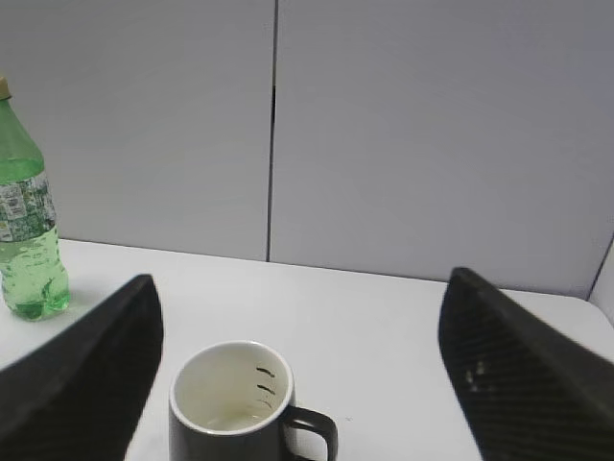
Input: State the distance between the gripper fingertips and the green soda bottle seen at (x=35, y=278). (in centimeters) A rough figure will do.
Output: 44
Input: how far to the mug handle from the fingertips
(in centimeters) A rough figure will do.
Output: 20
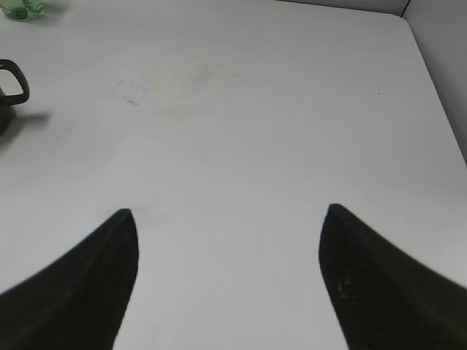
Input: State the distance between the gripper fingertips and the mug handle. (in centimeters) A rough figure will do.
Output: 36
